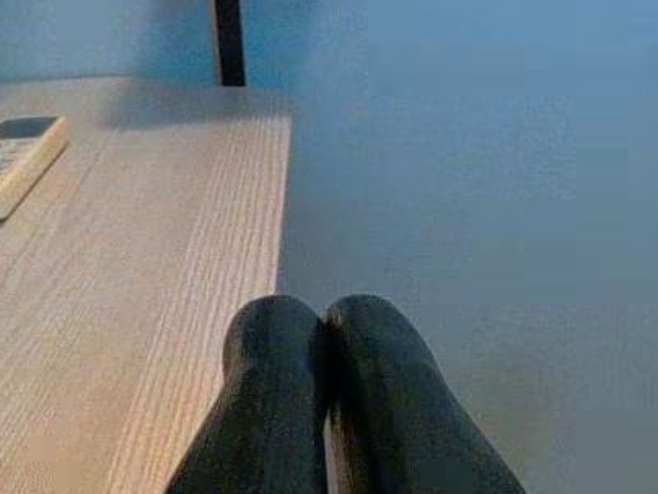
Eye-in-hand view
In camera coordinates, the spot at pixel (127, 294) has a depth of 285 millimetres.
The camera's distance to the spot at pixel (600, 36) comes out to 580 millimetres.
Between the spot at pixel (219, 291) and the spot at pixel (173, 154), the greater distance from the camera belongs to the spot at pixel (173, 154).
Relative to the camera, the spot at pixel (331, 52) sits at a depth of 577 millimetres.
